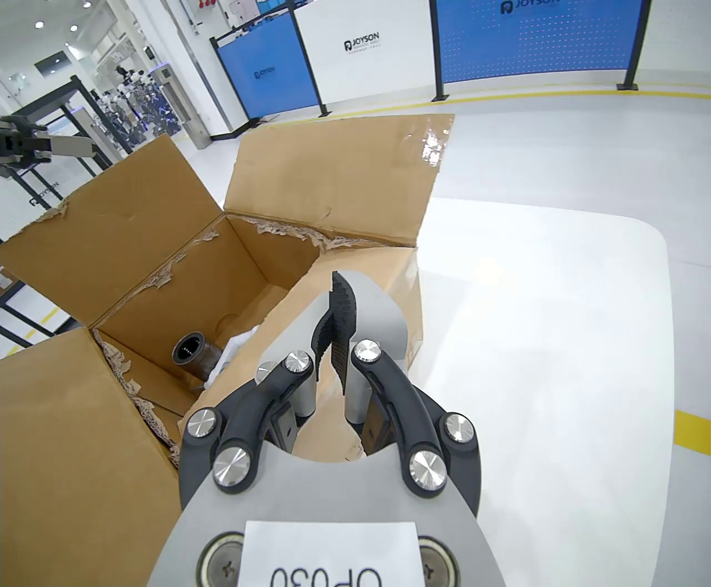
distance from the dark cylinder at pixel (x=191, y=351) to point (x=206, y=158) ... 4108 millimeters
lens-to-dark cylinder at pixel (x=191, y=351) distance ... 377 millimeters
Distance (point (x=485, y=259), point (x=156, y=429)) ... 433 millimeters
distant one of point (x=206, y=158), point (x=156, y=429) ... Point (x=206, y=158)
